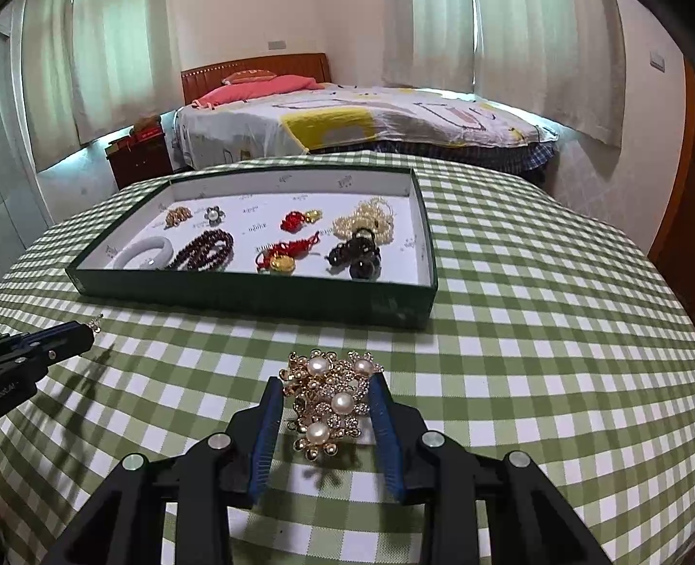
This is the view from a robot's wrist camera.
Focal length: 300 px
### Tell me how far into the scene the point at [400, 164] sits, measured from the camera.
Roughly 19.8 inches.

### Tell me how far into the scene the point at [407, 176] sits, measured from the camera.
Roughly 12.5 inches.

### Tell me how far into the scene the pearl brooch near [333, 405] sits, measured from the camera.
Roughly 4.5 inches.

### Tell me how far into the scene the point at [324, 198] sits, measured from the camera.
Roughly 12.9 inches.

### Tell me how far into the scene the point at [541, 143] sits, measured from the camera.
Roughly 41.9 inches.

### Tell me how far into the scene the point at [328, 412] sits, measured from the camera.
Roughly 4.5 inches.

